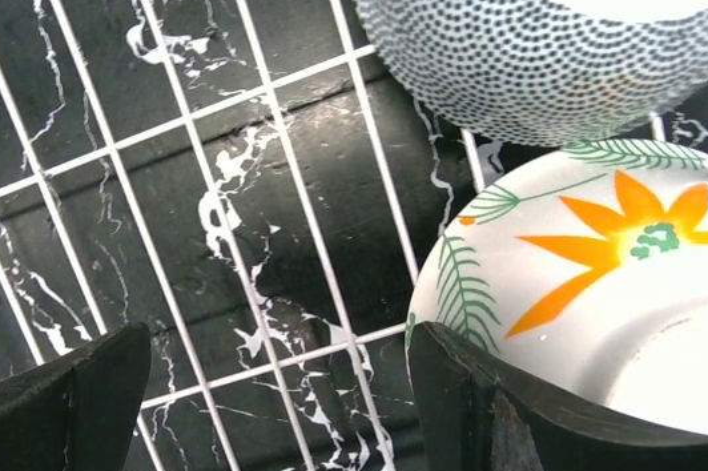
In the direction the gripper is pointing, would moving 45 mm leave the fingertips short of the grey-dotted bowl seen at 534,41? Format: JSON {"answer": false}
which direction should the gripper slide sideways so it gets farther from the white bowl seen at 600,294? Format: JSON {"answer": "left"}
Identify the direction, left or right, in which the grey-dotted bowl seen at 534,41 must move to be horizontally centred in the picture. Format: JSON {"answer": "left"}
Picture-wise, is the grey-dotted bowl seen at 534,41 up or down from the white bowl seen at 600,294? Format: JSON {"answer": "up"}
